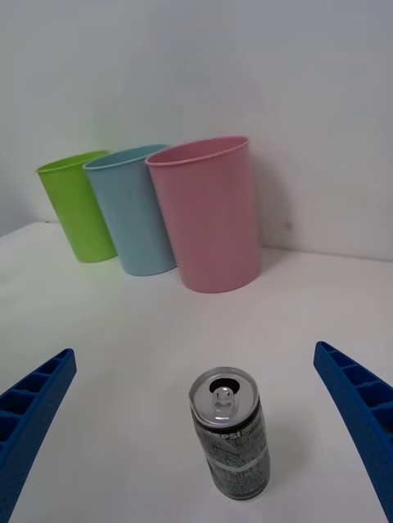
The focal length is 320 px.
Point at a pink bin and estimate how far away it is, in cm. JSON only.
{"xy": [206, 202], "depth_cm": 45.7}
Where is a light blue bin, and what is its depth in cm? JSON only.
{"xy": [124, 191], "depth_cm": 54.6}
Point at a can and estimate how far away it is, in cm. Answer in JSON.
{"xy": [227, 413], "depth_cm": 22.6}
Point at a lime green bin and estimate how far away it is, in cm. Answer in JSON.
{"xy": [69, 189], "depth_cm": 65.7}
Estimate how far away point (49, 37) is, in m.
0.69
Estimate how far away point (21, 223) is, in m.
1.22
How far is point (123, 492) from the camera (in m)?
0.29
